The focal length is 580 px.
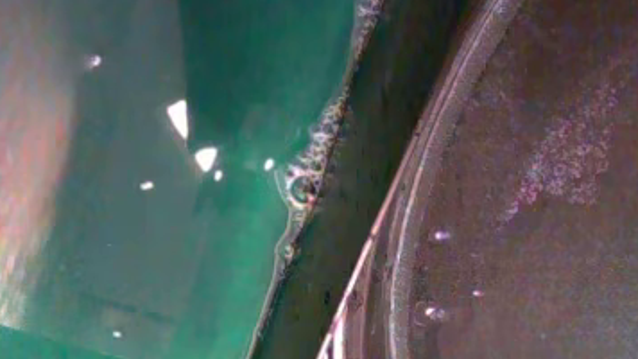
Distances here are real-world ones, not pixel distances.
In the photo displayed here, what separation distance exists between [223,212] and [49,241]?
0.05 meters

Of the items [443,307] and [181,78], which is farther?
[443,307]

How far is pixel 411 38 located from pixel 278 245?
5.8 centimetres

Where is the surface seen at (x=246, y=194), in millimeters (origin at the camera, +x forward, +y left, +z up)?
(138, 17, -4)

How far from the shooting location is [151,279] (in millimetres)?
151

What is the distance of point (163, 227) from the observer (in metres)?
0.14

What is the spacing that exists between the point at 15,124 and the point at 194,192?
44 mm

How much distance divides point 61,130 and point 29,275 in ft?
0.15

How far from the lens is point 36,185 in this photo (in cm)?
13.8

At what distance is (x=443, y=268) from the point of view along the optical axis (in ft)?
0.48

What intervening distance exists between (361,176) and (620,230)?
64 millimetres

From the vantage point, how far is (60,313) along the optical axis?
0.16 meters

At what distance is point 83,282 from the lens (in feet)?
0.50

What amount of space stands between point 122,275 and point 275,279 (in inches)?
1.60

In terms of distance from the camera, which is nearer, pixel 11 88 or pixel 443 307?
pixel 11 88

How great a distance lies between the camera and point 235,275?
15.0 centimetres

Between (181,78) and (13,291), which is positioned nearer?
(181,78)

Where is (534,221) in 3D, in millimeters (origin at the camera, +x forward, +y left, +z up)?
(140, -51, -10)

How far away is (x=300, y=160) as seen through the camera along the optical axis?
0.13 m

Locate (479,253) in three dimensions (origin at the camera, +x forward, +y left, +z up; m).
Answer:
(0.144, -0.039, -0.018)

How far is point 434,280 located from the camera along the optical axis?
0.482 ft
